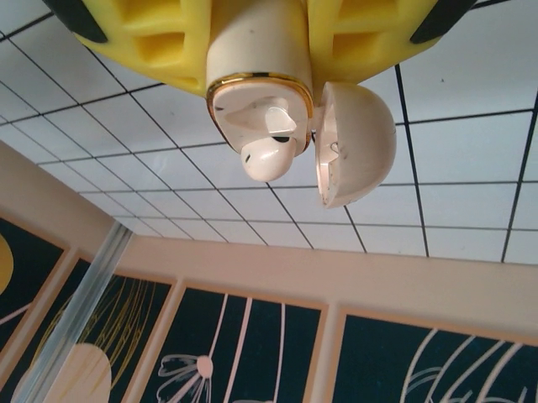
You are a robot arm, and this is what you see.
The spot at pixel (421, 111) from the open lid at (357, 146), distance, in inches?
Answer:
11.0 inches
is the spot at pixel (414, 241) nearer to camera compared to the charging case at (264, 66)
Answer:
no
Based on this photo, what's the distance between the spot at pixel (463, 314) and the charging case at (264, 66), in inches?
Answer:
21.0 inches
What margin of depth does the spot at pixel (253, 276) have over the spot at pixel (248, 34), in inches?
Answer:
23.5 inches
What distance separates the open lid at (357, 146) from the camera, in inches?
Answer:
2.4 inches
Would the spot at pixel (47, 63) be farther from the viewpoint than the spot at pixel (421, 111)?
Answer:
yes
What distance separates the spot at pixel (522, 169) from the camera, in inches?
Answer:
12.9 inches
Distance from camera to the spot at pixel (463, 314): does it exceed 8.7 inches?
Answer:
yes
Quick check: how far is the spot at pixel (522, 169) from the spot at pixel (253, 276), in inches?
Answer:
18.6 inches
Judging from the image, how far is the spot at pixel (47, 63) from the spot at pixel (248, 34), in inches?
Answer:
17.4 inches
